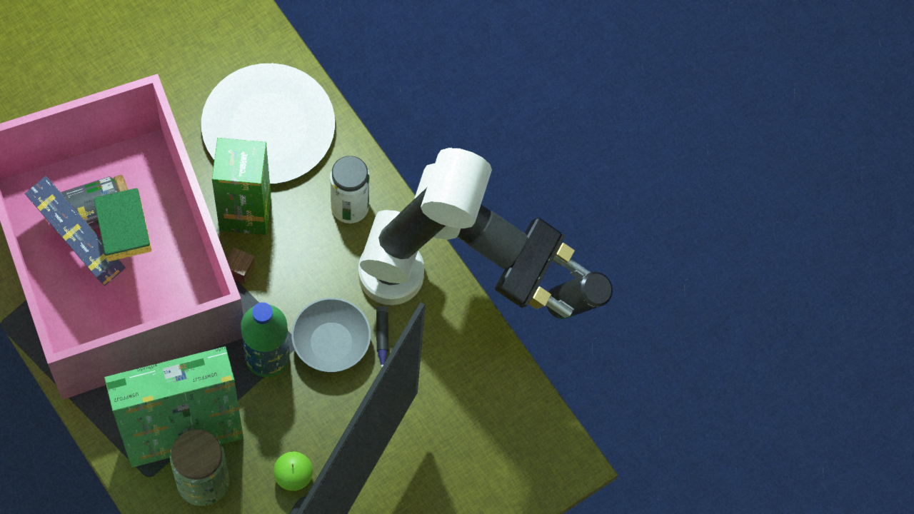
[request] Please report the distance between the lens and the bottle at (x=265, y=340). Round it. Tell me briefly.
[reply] Estimated at 3.2 m.
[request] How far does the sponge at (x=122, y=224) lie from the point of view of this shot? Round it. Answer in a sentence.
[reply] The sponge at (x=122, y=224) sits about 3.3 m away.
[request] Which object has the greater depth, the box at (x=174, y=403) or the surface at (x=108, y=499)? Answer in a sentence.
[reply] My answer is the surface at (x=108, y=499).
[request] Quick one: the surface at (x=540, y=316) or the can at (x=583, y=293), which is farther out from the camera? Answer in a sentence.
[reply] The surface at (x=540, y=316) is further away.
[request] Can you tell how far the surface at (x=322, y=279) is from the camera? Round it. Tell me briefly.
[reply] 3.4 m, roughly.
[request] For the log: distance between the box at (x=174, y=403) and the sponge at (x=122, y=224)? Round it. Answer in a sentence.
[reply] It's about 0.3 m.
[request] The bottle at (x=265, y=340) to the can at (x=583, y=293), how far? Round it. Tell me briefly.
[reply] About 0.5 m.
